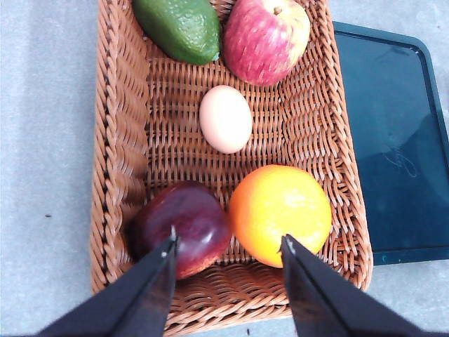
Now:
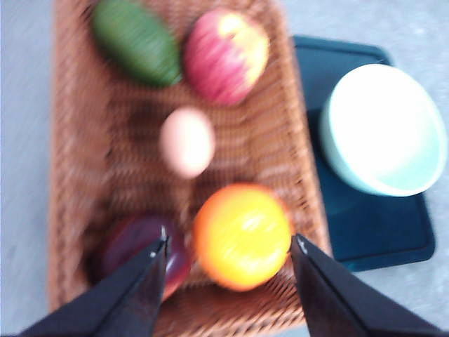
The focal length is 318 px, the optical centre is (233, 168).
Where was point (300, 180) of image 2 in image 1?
[341, 164]
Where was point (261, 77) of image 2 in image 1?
[300, 59]
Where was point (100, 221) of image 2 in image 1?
[137, 193]
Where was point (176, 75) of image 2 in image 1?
[216, 52]
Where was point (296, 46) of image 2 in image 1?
[335, 32]
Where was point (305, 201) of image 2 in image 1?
[344, 185]
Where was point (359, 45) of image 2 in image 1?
[397, 35]
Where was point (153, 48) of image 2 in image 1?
[198, 21]
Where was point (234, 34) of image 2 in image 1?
[280, 9]
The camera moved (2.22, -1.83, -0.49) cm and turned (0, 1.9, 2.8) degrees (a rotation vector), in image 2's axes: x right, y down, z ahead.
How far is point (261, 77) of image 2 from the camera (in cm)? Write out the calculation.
In image 1: (300, 59)
Lens distortion: small
Corrected for the turn = (300, 59) rotated by (0, -1.9, -2.8) degrees = (284, 57)
Disparity in x = 284 - 261 = 23 px
Pixels from centre = 284 - 233 = 51 px
Depth = (focal length × move right - pixels from centre × move ahead) / disparity = (318 × 2.22 - 51 × (-0.49)) / 23 = (705.96 - (-24.99)) / 23 = 730.95 / 23 = 31.8 cm
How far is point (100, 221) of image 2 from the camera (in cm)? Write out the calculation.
In image 1: (137, 193)
Lens distortion: small
Corrected for the turn = (137, 193) rotated by (0, -1.9, -2.8) degrees = (127, 198)
Disparity in x = 127 - 100 = 27 px
Pixels from centre = 127 - 233 = -106 px
Depth = (focal length × move right - pixels from centre × move ahead) / disparity = (318 × 2.22 - (-106) × (-0.49)) / 27 = (705.96 - 51.94) / 27 = 654.02 / 27 = 24.2 cm
